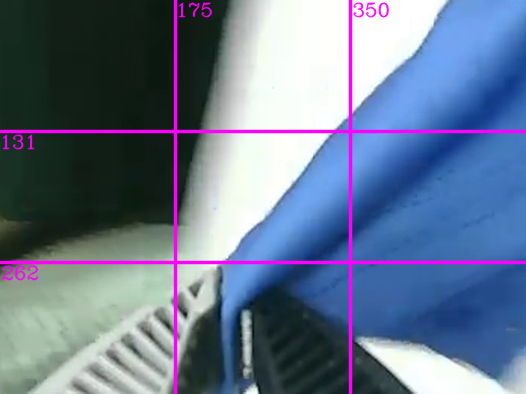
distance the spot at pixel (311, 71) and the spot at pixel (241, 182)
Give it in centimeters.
7 cm.

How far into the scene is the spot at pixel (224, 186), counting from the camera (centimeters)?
36 cm.

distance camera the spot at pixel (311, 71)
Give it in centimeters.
30 cm.

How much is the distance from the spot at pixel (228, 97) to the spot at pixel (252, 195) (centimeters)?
6 cm.

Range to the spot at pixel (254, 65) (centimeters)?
33 cm.

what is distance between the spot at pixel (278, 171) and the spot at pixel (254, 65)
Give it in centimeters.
5 cm.

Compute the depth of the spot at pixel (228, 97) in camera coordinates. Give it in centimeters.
35 cm.

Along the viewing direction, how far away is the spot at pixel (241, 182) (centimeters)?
35 cm.

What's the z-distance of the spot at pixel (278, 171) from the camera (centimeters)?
33 cm.

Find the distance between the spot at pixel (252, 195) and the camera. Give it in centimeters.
34 cm.

